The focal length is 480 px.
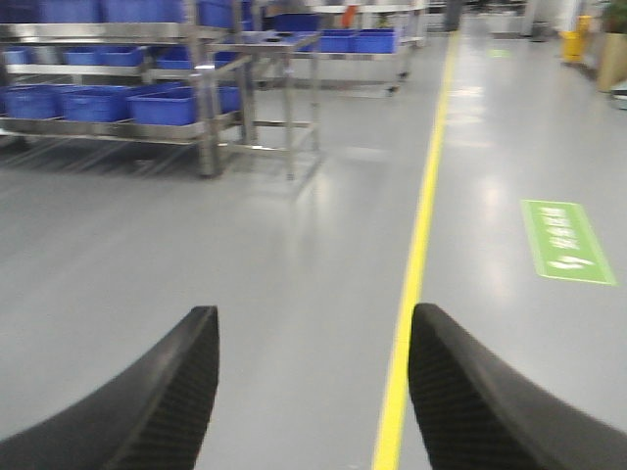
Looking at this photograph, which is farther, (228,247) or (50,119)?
(50,119)

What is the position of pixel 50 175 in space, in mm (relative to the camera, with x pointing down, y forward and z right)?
(-254, 2803, -1509)

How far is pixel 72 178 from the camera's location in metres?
2.748

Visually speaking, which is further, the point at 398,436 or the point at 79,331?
the point at 79,331

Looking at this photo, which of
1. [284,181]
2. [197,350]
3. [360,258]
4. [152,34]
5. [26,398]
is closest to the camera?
[197,350]

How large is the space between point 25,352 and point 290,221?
1344 mm

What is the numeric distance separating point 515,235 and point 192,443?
7.935 ft

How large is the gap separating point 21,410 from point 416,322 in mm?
1459

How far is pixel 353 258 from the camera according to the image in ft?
7.091

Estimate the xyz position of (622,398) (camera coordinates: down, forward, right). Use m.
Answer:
(0.520, 1.419, 0.901)

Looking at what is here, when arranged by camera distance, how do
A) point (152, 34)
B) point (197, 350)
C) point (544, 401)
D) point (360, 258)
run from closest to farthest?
1. point (544, 401)
2. point (197, 350)
3. point (360, 258)
4. point (152, 34)

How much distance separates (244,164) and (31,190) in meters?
1.273

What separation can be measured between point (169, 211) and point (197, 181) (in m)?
0.736

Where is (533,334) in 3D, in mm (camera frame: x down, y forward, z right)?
(395, 1681, 759)

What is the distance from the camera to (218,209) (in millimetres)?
2666

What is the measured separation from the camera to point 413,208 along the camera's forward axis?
2609 mm

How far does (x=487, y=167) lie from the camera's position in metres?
3.109

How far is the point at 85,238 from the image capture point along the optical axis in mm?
2115

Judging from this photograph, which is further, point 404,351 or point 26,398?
point 404,351

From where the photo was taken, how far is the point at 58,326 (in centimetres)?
156.2

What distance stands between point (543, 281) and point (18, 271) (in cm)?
206.0

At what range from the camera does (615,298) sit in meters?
1.854

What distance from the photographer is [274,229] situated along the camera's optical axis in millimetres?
2434
